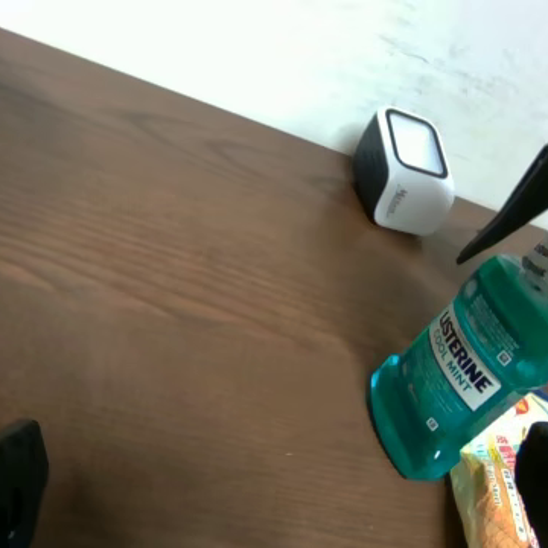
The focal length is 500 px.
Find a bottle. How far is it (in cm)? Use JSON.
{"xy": [500, 341], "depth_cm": 24.2}
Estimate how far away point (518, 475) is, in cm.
9.6
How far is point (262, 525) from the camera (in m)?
0.244
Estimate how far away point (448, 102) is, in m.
0.601
